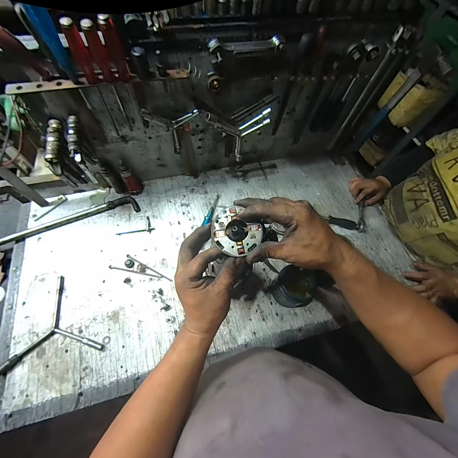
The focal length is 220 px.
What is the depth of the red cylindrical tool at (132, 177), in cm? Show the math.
Opposite edges: (120, 159), (138, 195)
True size across the line of sight: about 11.9 cm
Size in the image = sqrt((138 - 120)^2 + (195 - 159)^2) = 40 px
Depth = focal length * true size / size in the image = 220 * 11.9 / 40 = 65.5 cm
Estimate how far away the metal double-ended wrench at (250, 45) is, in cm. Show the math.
Opposite edges: (207, 46), (284, 43)
True size across the line of sight: about 15.3 cm
Size in the image = sqrt((284 - 207)^2 + (46 - 43)^2) = 77 px
Depth = focal length * true size / size in the image = 220 * 15.3 / 77 = 43.7 cm
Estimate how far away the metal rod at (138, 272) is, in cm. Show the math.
Opposite edges: (108, 266), (160, 276)
True size across the line of sight: about 14.3 cm
Size in the image = sqrt((160 - 108)^2 + (276 - 266)^2) = 53 px
Depth = focal length * true size / size in the image = 220 * 14.3 / 53 = 59.4 cm
